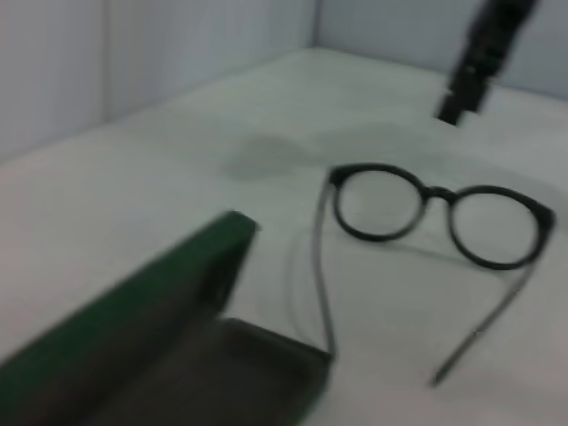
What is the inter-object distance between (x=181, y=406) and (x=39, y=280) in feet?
0.491

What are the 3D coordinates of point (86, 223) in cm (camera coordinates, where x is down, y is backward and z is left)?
(0.6, -51.0, 13.0)

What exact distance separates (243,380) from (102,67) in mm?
366

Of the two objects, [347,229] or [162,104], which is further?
[162,104]

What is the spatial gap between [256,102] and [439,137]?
184mm

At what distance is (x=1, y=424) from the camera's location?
248 millimetres

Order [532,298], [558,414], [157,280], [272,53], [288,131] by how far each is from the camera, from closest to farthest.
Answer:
[157,280], [558,414], [532,298], [288,131], [272,53]

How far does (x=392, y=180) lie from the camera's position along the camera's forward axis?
0.615 meters

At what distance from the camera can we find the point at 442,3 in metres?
0.887

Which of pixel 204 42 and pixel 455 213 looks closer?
pixel 455 213

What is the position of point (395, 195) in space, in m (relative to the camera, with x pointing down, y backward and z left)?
(-0.014, -0.590, -0.086)

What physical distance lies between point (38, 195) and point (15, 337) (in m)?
0.167

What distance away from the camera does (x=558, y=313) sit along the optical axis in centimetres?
45.6

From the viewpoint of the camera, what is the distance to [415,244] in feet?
1.706

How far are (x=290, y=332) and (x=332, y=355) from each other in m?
0.044

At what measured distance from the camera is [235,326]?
0.383 metres

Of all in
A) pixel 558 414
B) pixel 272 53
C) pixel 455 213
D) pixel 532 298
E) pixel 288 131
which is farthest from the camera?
pixel 272 53

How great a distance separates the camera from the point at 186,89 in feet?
2.486

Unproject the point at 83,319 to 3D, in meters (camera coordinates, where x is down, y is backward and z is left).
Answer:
(0.037, -0.272, 0.070)

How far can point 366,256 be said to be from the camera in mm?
499

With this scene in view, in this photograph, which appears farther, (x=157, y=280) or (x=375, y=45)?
(x=375, y=45)

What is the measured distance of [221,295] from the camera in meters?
0.375

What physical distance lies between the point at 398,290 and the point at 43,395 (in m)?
0.253
